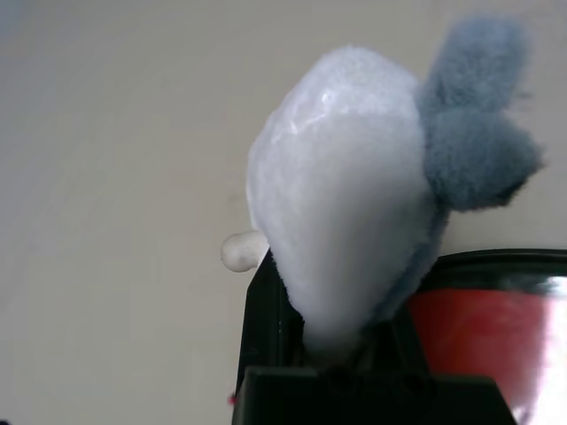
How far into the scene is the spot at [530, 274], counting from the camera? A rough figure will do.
13 centimetres.
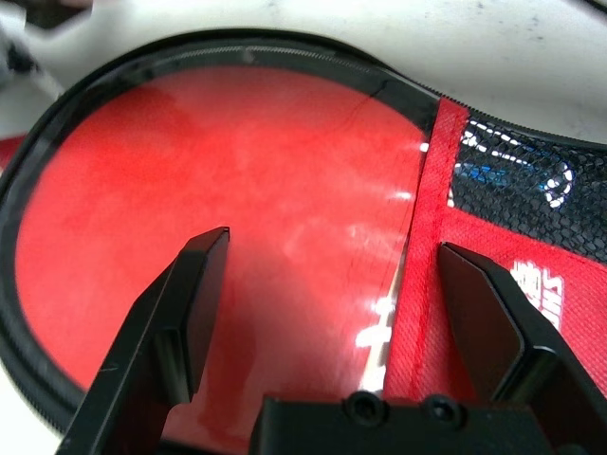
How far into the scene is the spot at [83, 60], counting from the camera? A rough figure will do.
21 centimetres.
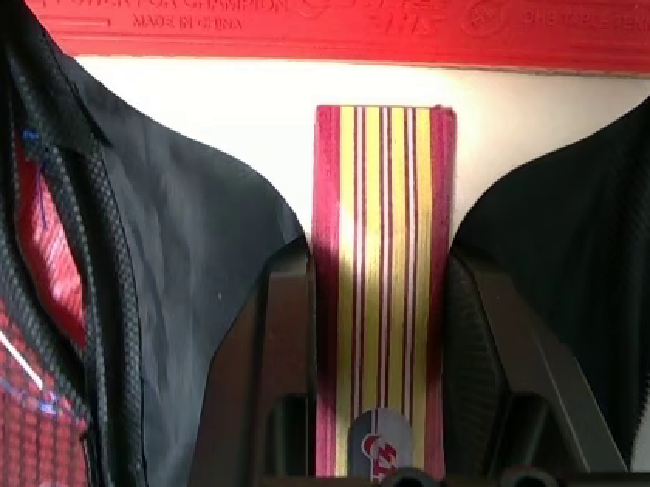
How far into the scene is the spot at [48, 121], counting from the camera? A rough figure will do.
15 centimetres.
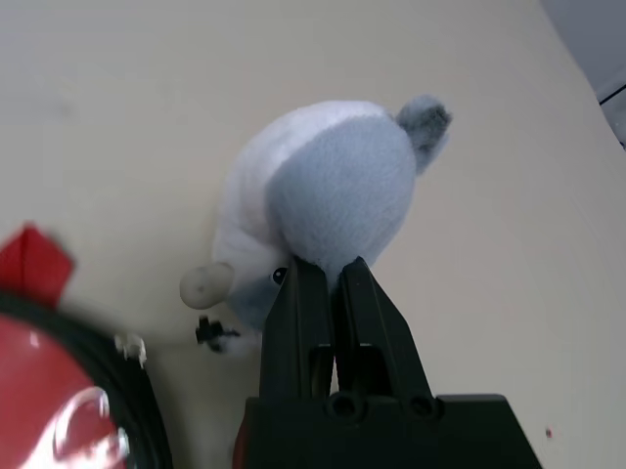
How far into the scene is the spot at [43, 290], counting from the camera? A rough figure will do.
17 centimetres.
